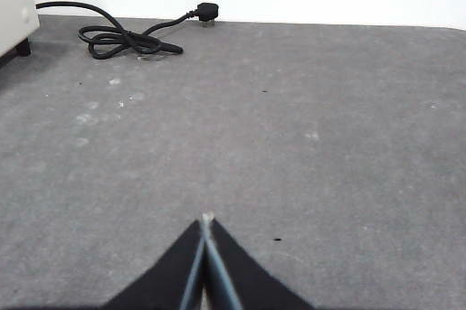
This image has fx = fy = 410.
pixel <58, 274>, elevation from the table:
0 mm
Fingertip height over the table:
117 mm
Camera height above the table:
213 mm
